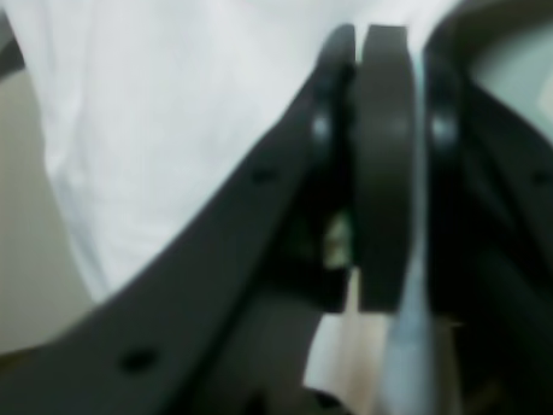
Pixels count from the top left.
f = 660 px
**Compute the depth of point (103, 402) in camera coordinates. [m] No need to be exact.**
0.06 meters.

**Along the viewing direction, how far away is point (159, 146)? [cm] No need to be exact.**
16 centimeters.

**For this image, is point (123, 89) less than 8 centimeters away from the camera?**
No.

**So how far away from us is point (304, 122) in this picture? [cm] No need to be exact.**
9 centimeters.

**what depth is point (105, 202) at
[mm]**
172 millimeters.

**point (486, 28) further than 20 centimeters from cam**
No.

